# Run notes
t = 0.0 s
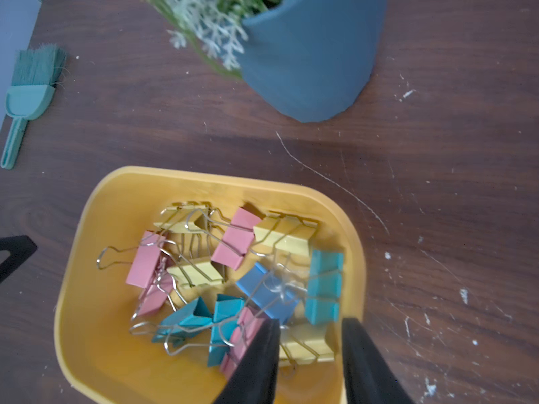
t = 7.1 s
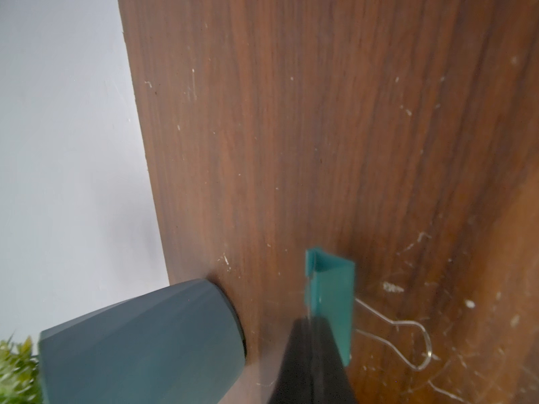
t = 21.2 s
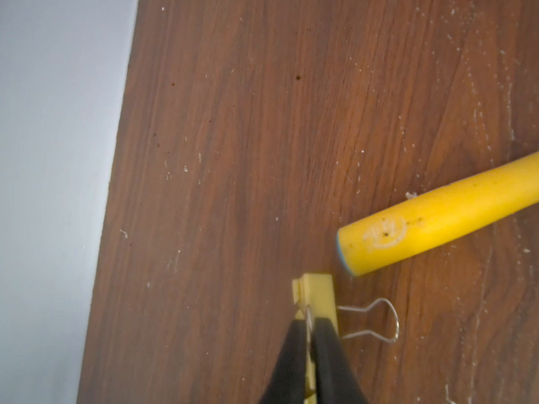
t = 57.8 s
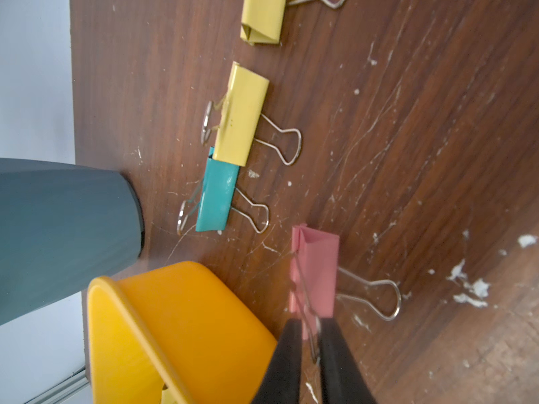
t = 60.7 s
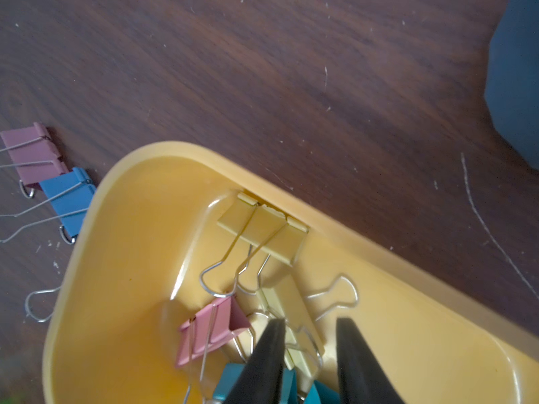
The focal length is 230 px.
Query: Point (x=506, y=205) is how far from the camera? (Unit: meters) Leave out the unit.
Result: 0.107
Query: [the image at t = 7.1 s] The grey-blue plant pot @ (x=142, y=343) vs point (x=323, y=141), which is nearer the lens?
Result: point (x=323, y=141)
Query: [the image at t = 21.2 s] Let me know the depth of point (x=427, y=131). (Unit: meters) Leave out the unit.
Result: 0.114
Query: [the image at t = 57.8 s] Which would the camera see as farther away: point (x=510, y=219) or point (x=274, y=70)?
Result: point (x=274, y=70)
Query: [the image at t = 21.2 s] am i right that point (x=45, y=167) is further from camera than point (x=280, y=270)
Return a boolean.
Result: true
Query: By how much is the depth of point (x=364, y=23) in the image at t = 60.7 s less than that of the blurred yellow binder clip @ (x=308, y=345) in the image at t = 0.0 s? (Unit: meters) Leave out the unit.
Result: 0.034
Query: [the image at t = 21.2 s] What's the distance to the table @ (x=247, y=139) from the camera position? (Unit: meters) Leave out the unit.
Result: 0.198
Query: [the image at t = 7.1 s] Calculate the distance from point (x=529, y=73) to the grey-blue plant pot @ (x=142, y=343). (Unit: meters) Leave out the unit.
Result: 0.245
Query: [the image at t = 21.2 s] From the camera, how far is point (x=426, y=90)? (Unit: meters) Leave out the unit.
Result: 0.117
